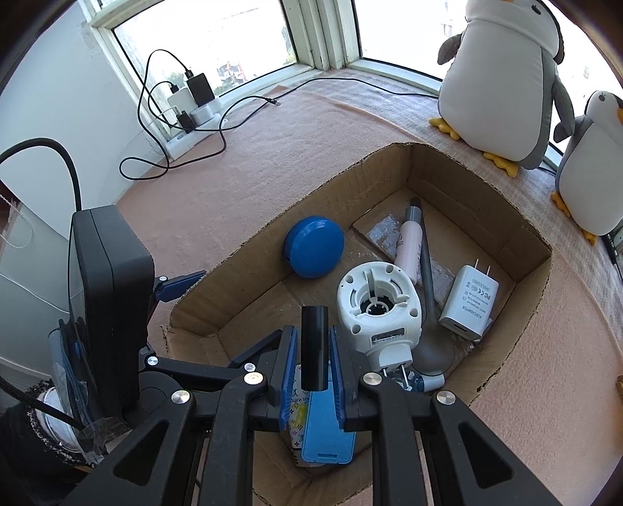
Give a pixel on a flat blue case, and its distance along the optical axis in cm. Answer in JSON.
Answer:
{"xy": [327, 432], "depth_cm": 14.1}

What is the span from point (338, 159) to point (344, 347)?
0.814 ft

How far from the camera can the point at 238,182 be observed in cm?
29.5

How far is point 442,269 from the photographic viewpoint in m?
0.189

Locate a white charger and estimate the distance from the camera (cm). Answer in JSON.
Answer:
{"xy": [469, 306], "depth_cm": 14.7}

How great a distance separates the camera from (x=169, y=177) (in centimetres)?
34.7

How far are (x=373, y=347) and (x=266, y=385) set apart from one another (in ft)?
0.267

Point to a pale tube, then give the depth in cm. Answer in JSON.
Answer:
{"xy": [409, 249], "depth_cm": 17.9}

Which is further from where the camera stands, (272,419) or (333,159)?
(333,159)

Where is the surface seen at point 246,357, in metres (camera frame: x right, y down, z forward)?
(-0.043, 0.058, 0.148)

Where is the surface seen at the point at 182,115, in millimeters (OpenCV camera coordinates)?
(-242, -287, 330)

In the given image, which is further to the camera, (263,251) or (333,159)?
(333,159)

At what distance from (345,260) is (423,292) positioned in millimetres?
74

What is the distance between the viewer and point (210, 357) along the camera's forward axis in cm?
18.0

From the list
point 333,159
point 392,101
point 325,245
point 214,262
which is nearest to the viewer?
point 325,245

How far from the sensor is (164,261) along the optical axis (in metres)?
0.263

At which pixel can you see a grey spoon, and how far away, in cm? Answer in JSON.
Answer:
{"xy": [428, 296], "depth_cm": 17.8}

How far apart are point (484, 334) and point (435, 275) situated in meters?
0.068

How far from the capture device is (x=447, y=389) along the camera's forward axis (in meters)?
0.136

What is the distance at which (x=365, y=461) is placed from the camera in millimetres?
124

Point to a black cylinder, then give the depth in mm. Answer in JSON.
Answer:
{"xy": [314, 346], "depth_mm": 114}

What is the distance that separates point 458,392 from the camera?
0.376 feet
